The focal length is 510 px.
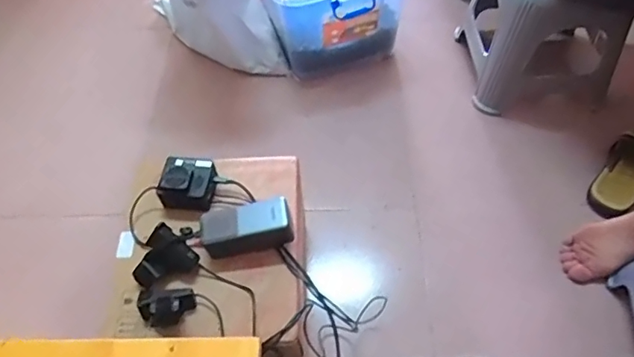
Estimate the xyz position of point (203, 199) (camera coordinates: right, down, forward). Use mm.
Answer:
(-179, 33, 799)

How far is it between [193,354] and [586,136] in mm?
1502

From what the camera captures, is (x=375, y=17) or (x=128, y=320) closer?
(x=128, y=320)

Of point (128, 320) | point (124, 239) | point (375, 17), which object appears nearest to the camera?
point (128, 320)

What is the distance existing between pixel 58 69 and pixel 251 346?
3.761 feet

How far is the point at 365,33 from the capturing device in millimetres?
1203

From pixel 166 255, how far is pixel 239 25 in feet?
2.372

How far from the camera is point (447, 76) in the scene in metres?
1.288

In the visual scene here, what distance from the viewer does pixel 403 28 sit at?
1330 mm

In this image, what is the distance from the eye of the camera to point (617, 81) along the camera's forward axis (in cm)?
141.7

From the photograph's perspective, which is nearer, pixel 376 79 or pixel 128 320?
pixel 128 320

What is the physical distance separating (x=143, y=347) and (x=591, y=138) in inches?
60.64

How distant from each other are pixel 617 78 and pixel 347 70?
76.9 centimetres

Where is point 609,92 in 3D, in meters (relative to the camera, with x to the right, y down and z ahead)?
(0.818, -0.241, 1.418)

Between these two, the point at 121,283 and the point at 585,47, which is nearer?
the point at 121,283

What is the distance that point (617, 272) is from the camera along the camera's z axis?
93.5 cm

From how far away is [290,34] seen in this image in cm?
116.8

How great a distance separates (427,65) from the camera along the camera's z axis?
1279 millimetres

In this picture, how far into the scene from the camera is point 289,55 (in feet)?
4.238

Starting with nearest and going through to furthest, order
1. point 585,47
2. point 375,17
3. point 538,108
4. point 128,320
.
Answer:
1. point 128,320
2. point 375,17
3. point 585,47
4. point 538,108

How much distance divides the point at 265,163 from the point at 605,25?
31.35 inches

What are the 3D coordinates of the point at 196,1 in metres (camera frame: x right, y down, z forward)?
(-0.292, -0.429, 1.231)

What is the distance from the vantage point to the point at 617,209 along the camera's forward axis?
1.015 metres
